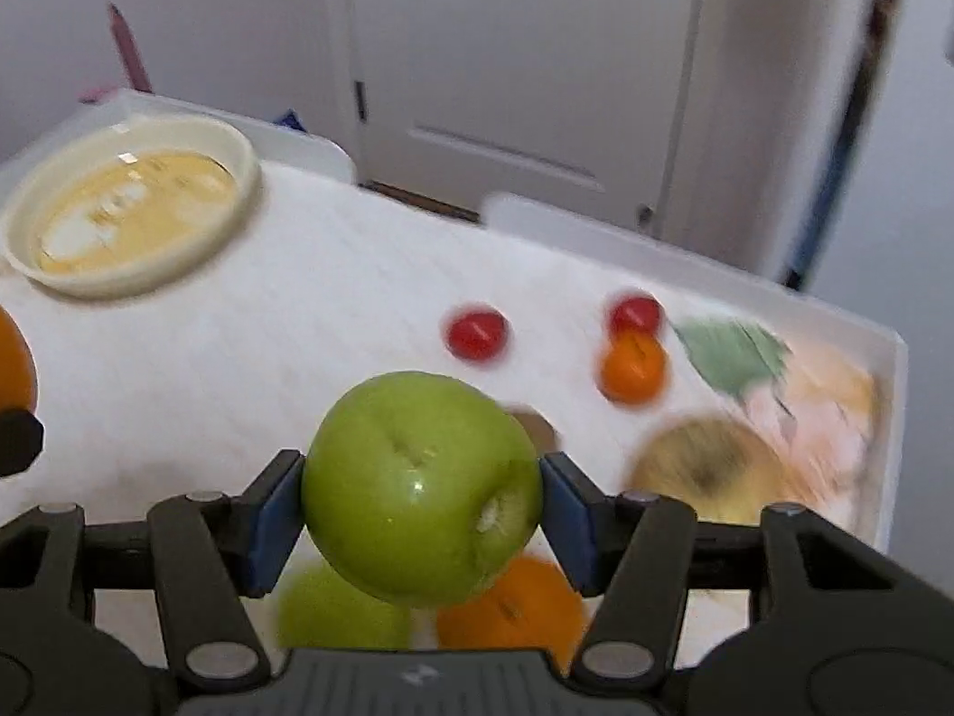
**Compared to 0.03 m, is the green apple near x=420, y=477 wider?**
Yes.

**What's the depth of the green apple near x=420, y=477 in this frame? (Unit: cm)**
The camera is separated from the green apple near x=420, y=477 by 11.3 cm.

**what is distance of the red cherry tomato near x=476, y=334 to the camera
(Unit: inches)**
Along the camera's viewing axis, the red cherry tomato near x=476, y=334 is 14.1 in out.

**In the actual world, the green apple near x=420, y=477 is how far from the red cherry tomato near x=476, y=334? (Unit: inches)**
A string stretched from the green apple near x=420, y=477 to the red cherry tomato near x=476, y=334 would measure 9.7 in.

